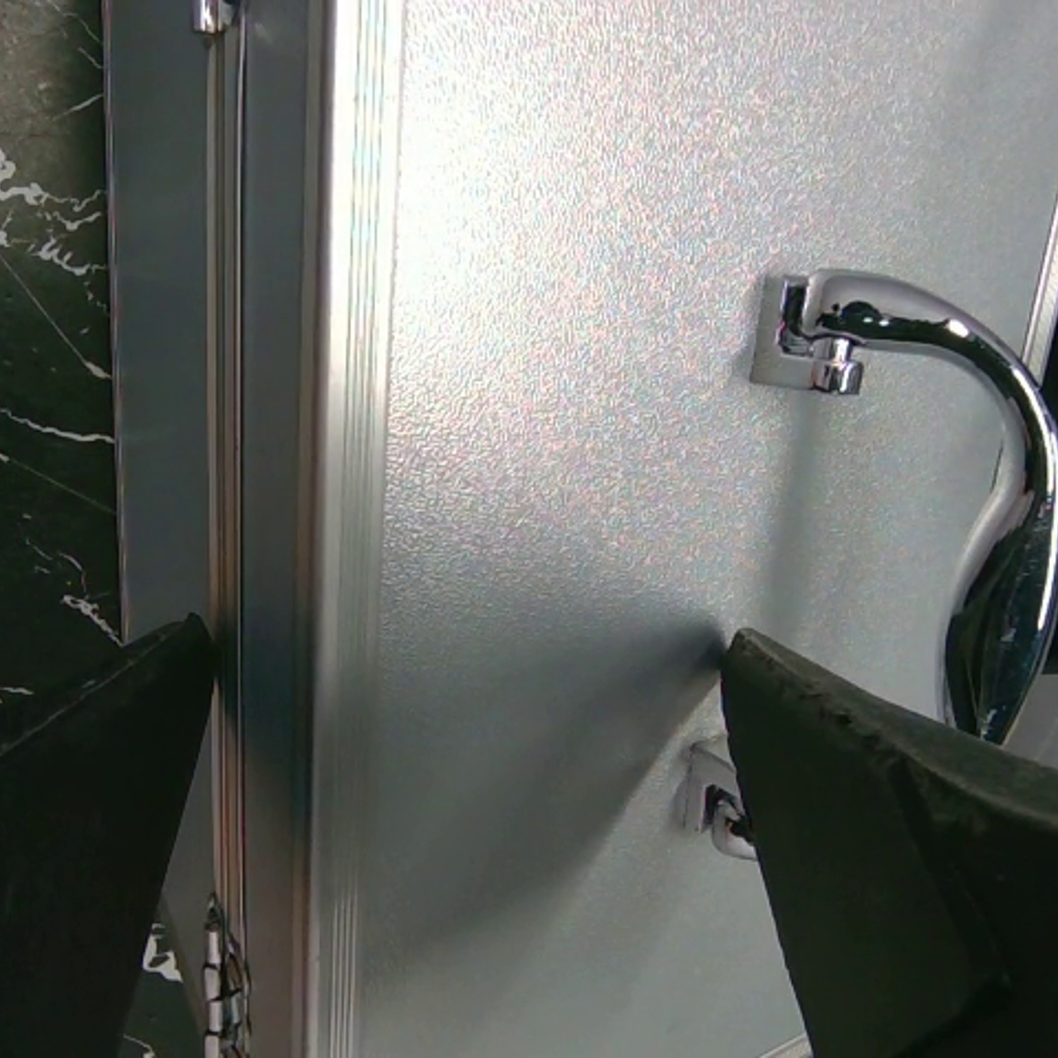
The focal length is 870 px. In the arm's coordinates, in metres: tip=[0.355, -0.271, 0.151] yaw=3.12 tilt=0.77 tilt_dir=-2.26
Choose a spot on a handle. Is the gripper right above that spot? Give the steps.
Handle: pixel (827, 314)
Spot straight below the gripper: (460, 644)
Gap right in the picture ≈ 0.049 m
Gap up in the picture ≈ 0.055 m
Picture right, in the arm's axes = (cos(yaw), sin(yaw)) = (cos(3.12), sin(3.12)) = (-1.000, 0.022)
Picture up, in the arm's axes = (-sin(yaw), cos(yaw)) = (-0.022, -1.000)
Move = gap right · picture right + gap up · picture up = 0.049 · (-1.000, 0.022) + 0.055 · (-0.022, -1.000) = (-0.050, -0.054) m
Goal = tip + move = (0.355, -0.271) + (-0.050, -0.054) = (0.305, -0.325) m
Length of the move = √((-0.050)² + (-0.054)²) = 0.074 m
Lined up (within 0.02 m)? 0.074 ≥ 0.02, so no
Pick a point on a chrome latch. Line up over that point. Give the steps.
Chrome latch: pixel (715, 810)
Spot straight below the gripper: (460, 644)
Gap right in the picture ≈ 0.037 m
Gap up in the picture ≈ -0.030 m
Picture right, in the arm's axes = (cos(yaw), sin(yaw)) = (cos(3.12), sin(3.12)) = (-1.000, 0.022)
Picture up, in the arm's axes = (-sin(yaw), cos(yaw)) = (-0.022, -1.000)
Move = gap right · picture right + gap up · picture up = 0.037 · (-1.000, 0.022) + (-0.030) · (-0.022, -1.000) = (-0.036, 0.031) m
Goal = tip + move = (0.355, -0.271) + (-0.036, 0.031) = (0.319, -0.240) m
Length of the move = √((-0.036)² + 0.031²) = 0.048 m
Lined up to begin with (within 0.02 m)? 0.048 ≥ 0.02, so no
